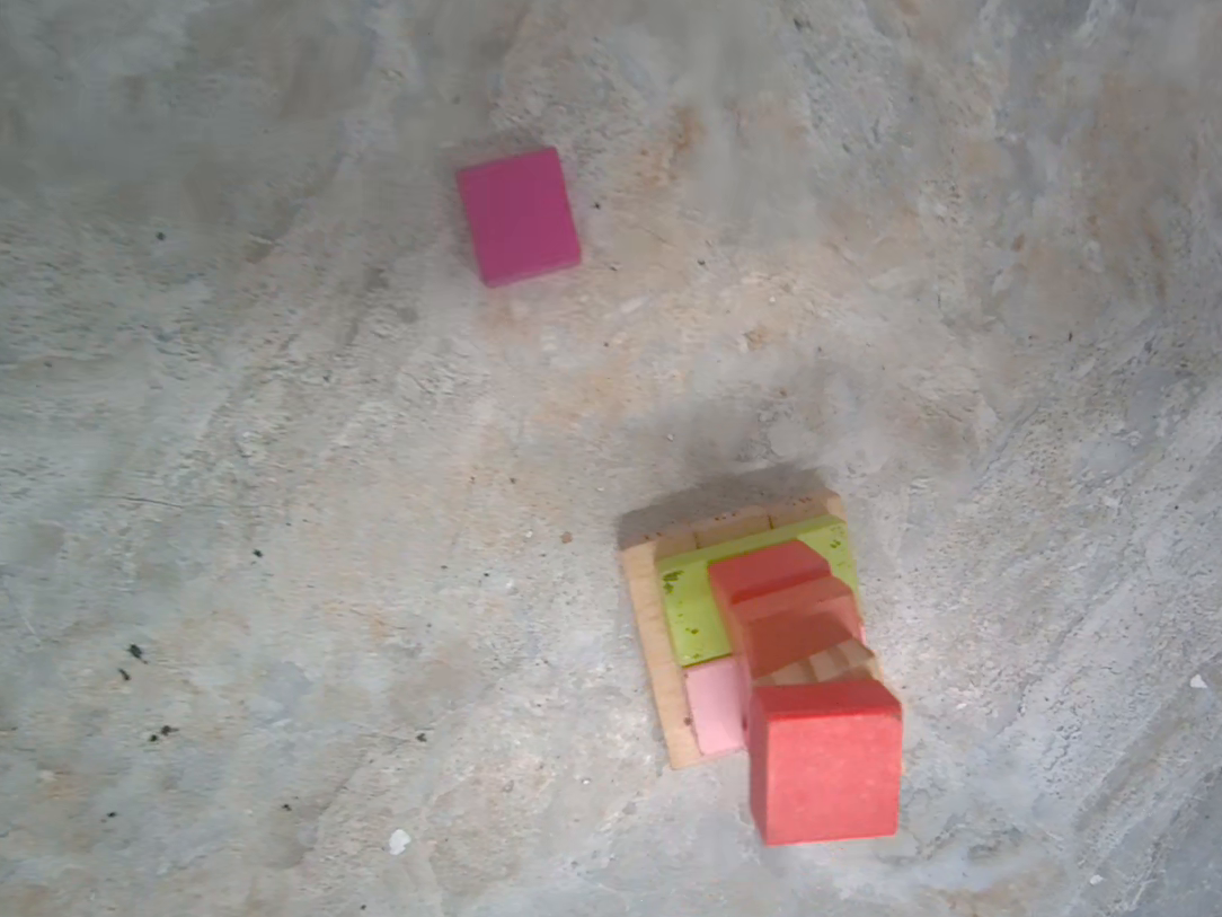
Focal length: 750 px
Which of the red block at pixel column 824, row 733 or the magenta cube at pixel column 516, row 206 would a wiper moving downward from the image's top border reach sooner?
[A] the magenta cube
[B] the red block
A

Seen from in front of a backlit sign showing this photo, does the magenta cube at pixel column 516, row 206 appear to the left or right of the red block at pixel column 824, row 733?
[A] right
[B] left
B

